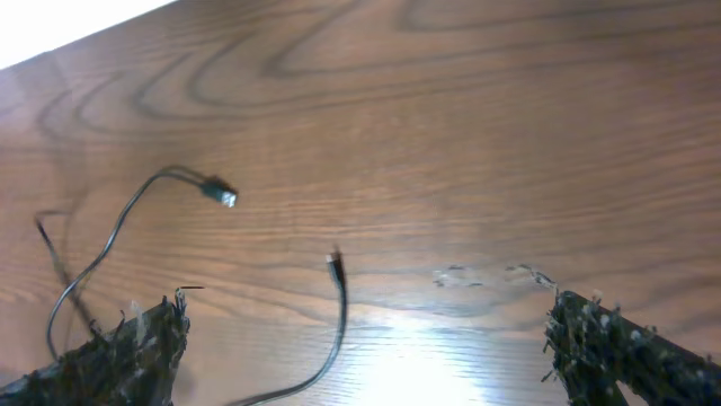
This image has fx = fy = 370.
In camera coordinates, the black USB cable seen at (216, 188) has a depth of 37.9 cm.
